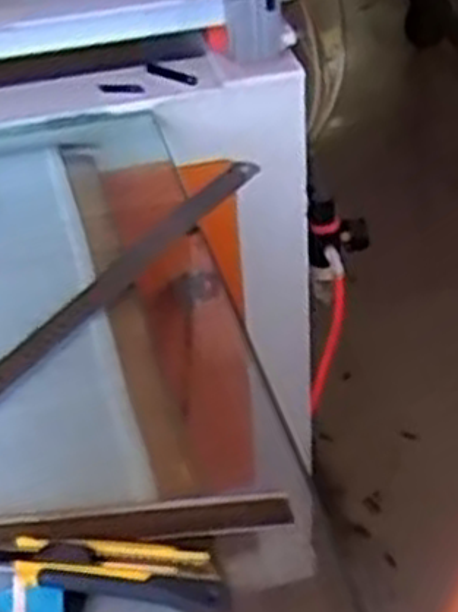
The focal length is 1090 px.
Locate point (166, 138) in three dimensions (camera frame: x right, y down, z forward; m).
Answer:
(-0.064, -0.172, 1.154)

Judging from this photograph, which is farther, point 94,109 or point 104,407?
point 94,109

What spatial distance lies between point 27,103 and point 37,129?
0.058 m

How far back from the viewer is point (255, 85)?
117.3 centimetres

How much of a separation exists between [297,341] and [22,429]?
0.696 m

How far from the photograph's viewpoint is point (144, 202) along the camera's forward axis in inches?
45.15

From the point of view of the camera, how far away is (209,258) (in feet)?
4.123

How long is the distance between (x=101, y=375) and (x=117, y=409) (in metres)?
0.036

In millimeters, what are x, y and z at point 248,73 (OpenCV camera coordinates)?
(21, -243, 1178)

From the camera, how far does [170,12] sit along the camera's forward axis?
1.118 metres

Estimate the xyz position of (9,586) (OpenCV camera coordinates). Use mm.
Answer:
(-125, 160, 617)

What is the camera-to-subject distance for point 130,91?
114.6 centimetres

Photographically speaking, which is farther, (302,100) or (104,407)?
(302,100)

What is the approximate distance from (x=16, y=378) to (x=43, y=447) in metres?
0.064

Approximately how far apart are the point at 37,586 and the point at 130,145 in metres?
0.610

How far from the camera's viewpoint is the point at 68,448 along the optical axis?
746mm

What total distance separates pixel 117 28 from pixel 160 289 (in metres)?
0.283

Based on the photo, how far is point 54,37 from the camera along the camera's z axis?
1.096 meters

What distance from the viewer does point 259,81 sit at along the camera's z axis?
3.849ft

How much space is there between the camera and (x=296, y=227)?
1.315m
